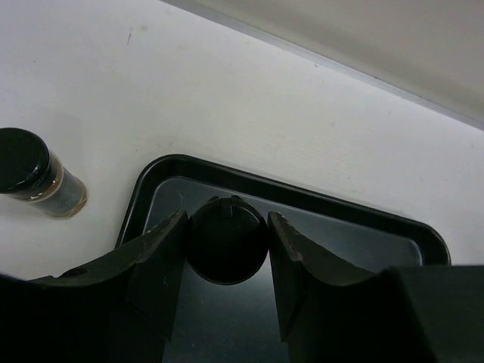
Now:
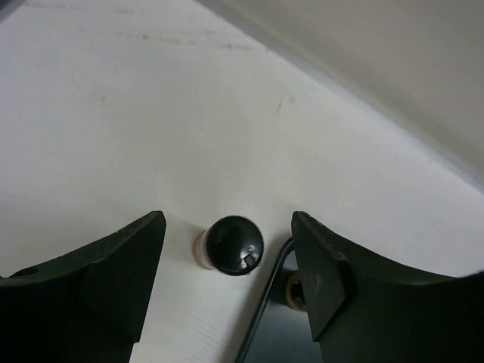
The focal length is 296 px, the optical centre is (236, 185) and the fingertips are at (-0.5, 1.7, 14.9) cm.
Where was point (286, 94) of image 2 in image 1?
[137, 22]
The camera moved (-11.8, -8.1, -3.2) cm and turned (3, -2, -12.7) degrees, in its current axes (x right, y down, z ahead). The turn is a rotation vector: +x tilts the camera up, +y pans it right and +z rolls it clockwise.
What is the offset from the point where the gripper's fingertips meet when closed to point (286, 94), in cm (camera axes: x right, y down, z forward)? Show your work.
In image 1: (137, 22)
Lens distortion: small
Corrected for the turn = (137, 22) rotated by (-3, 2, 12.7) degrees = (186, 27)
Shift in x = 186 - 286 = -100 px
Pixels from centre = 186 - 236 = -50 px
Depth = (focal length * move right - pixels from centre * move ahead) / shift = (296 * (-11.8) - (-50) * (-3.2)) / (-100) = (-3492.8 - 160) / (-100) = -3652.8 / (-100) = 36.5 cm
Right of the camera ~ 6.3 cm
Down from the camera ~ -11.4 cm
From the fingertips = (right, down, depth) - fingertips = (6.3, -11.4, 36.5) - (-0.5, 1.7, 14.9) = (6.8, -13.1, 21.6) cm
If I closed now, would that point be between the fingertips? no
